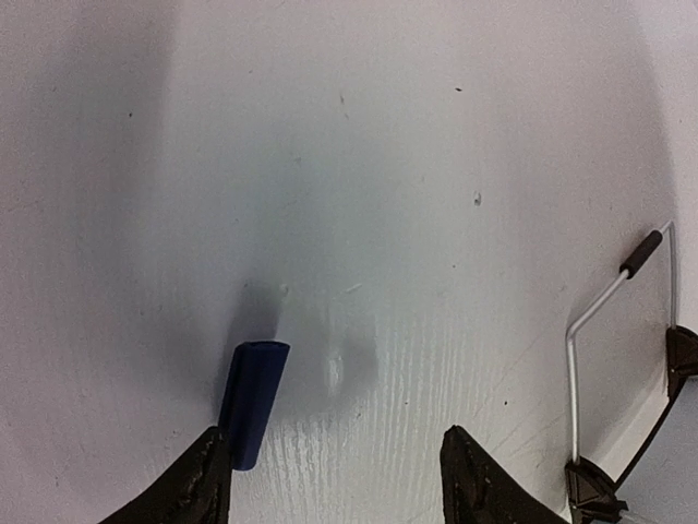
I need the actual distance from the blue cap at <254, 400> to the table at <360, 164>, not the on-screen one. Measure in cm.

That's roughly 8 cm.

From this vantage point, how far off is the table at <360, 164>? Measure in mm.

Depth: 116 mm.

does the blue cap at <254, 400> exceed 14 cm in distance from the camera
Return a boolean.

false

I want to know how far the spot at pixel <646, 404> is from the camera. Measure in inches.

Maybe 9 in.

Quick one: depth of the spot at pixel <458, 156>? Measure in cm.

Estimated at 13 cm.

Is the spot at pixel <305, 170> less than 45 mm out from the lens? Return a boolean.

false

